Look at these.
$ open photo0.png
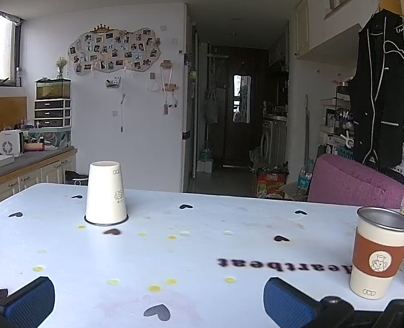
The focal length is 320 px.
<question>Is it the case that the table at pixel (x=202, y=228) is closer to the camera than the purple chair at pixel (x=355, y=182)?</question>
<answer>Yes</answer>
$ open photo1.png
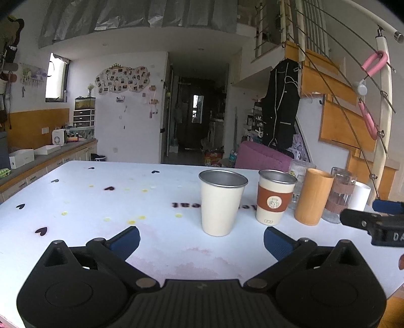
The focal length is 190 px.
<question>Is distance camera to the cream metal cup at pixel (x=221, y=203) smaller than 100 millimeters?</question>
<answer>No</answer>
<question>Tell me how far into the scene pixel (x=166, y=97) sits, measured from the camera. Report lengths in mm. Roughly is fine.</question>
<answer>2817 millimeters</answer>
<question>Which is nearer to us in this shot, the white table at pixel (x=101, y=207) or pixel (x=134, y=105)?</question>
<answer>The white table at pixel (x=101, y=207)</answer>
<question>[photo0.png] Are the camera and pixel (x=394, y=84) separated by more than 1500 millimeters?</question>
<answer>No</answer>
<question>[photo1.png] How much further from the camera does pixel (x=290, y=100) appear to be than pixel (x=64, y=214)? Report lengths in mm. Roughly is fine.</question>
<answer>695 millimeters</answer>
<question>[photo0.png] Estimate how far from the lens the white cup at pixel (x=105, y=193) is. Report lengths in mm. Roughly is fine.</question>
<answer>522 millimeters</answer>
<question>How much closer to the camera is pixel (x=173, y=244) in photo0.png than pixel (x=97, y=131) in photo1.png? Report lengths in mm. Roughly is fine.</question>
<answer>2125 millimeters</answer>
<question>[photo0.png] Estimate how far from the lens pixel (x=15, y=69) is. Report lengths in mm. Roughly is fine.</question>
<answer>2742 millimeters</answer>
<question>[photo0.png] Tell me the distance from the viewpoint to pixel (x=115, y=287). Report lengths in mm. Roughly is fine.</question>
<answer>342 millimeters</answer>
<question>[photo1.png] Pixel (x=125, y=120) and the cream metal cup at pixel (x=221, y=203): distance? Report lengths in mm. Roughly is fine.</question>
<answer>2784 millimeters</answer>
